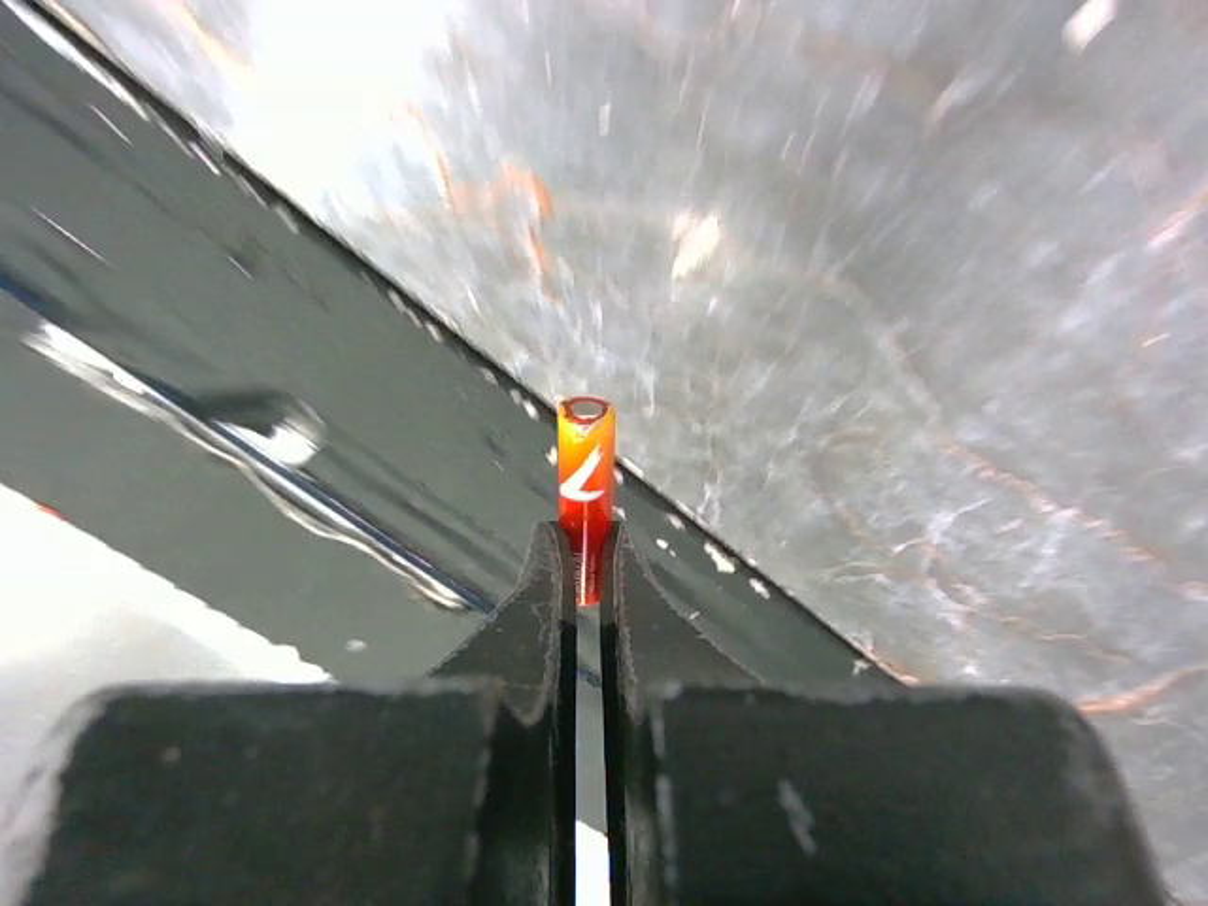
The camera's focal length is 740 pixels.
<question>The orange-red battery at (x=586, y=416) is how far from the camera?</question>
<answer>~12.9 cm.</answer>
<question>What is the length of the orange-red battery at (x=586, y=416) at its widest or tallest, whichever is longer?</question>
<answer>~4.0 cm.</answer>
